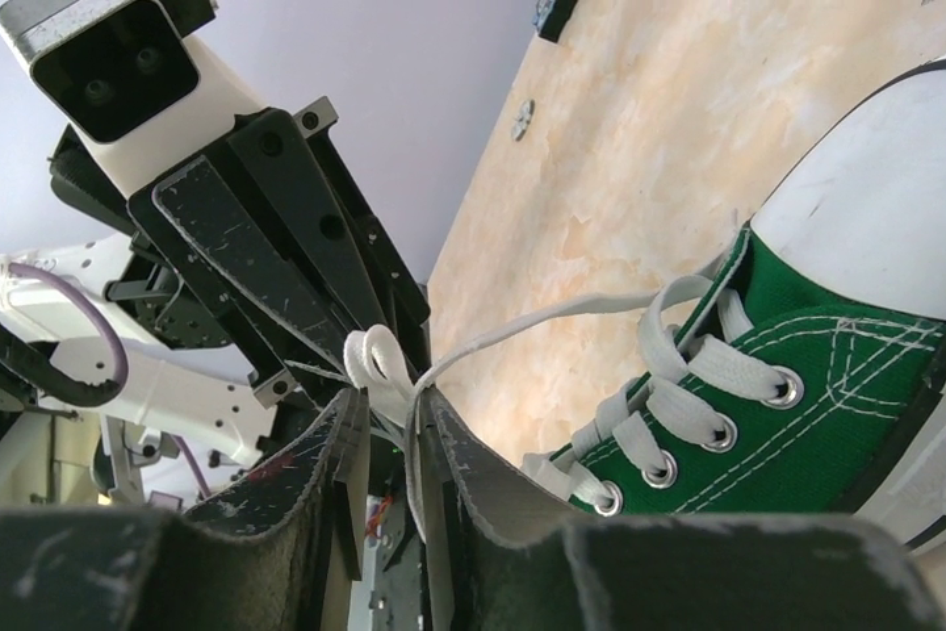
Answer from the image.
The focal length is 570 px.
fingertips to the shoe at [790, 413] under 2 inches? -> No.
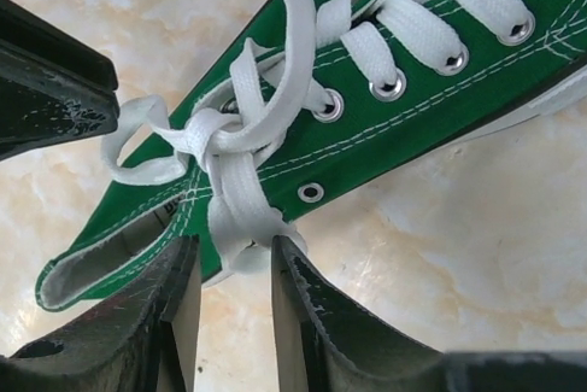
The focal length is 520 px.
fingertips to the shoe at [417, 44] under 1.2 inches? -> No.
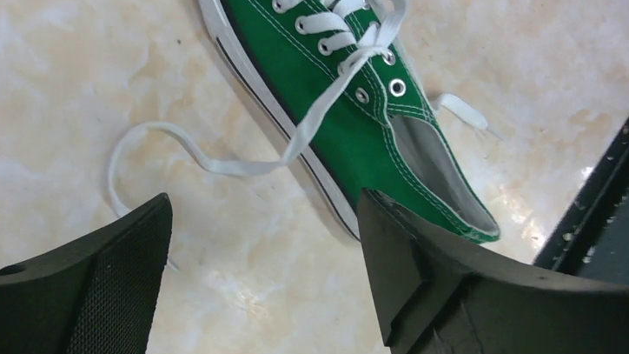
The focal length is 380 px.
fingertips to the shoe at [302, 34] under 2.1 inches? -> No.
